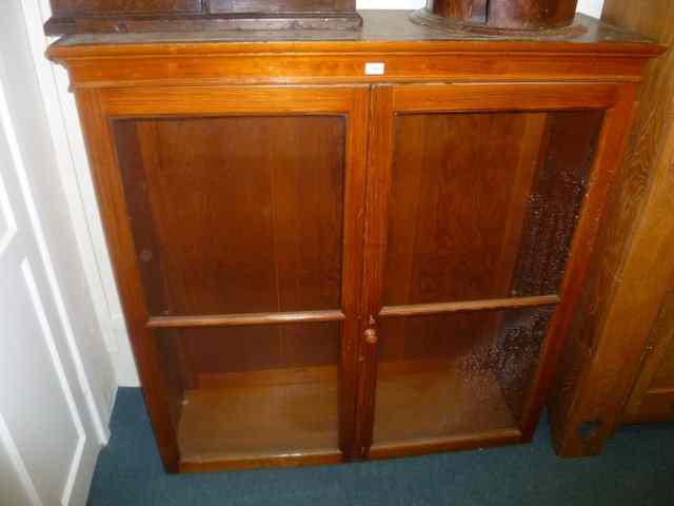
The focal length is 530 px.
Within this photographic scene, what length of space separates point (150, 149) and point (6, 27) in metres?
0.37

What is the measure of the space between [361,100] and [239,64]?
0.24 metres

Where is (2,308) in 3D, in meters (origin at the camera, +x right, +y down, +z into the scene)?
(-0.66, 0.11, 1.05)

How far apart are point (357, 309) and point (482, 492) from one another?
0.72m

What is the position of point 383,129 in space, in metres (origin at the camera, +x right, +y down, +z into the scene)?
(0.09, -0.24, 1.04)

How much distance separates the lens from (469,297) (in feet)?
5.34

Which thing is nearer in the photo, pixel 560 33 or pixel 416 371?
pixel 560 33

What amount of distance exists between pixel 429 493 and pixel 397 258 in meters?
0.69

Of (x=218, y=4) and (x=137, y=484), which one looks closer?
(x=218, y=4)

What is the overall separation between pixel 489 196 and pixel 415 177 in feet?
0.73

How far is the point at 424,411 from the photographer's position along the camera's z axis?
5.45 ft

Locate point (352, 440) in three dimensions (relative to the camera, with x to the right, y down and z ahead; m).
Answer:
(0.04, 0.54, 1.54)

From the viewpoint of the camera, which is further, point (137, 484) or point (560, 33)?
point (137, 484)

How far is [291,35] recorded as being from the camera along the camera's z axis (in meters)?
0.99

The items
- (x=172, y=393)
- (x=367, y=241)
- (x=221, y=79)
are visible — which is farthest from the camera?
(x=172, y=393)

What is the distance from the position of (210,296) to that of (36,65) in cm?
73

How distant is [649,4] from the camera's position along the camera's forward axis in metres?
1.16

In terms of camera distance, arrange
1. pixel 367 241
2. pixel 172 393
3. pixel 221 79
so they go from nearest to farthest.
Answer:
pixel 221 79, pixel 367 241, pixel 172 393

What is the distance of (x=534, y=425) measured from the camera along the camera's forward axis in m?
1.61

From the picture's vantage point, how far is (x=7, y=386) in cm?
106

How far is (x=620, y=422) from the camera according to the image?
1.63 m

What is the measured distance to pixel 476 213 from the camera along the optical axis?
1.48 metres

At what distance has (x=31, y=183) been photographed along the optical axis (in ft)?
3.96
